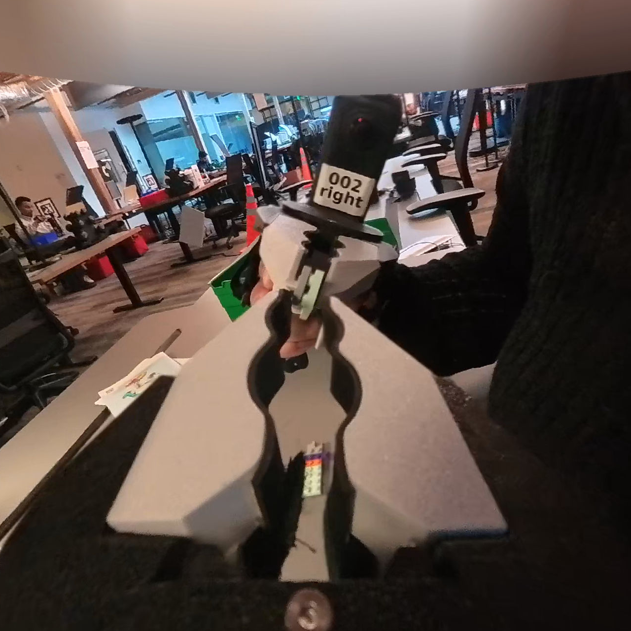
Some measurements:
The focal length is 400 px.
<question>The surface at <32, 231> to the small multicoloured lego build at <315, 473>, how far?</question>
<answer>~475.7 centimetres</answer>
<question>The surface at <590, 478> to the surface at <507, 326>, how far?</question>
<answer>~18.4 centimetres</answer>
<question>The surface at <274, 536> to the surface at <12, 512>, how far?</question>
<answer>~34.8 centimetres</answer>
